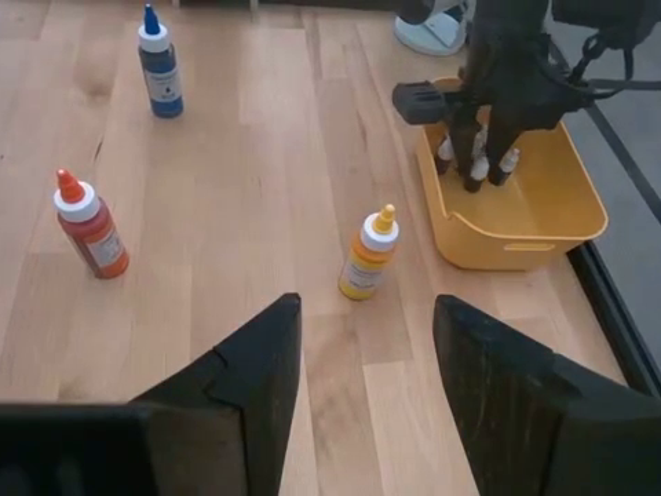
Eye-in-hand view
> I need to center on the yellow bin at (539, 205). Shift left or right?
right
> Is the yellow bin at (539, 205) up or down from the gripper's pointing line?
down
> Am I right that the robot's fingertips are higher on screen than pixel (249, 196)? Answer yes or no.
no
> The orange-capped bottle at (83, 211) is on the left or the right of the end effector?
left
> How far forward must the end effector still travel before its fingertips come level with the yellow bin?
36.6 cm
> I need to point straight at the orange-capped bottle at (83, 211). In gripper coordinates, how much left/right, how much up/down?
left: 18.3 cm; down: 3.3 cm
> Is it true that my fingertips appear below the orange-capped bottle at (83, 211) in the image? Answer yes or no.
yes
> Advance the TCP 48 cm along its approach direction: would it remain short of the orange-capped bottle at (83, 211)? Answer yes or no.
no
